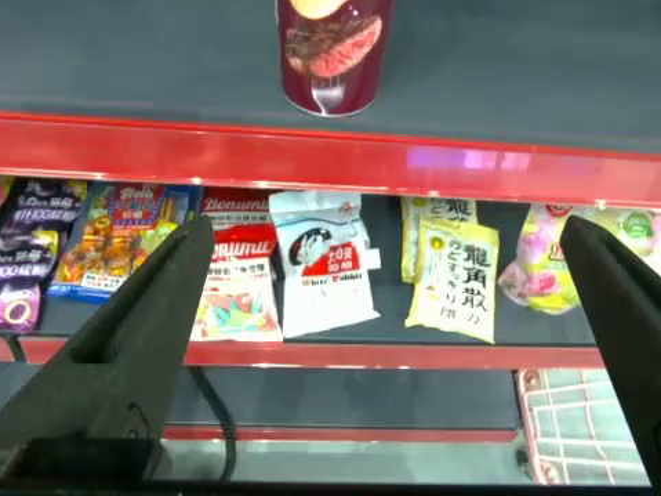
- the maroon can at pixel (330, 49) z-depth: 0.251 meters
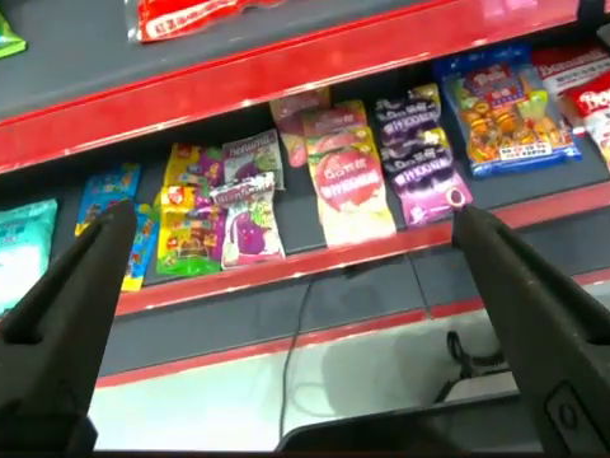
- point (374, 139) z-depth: 0.738 meters
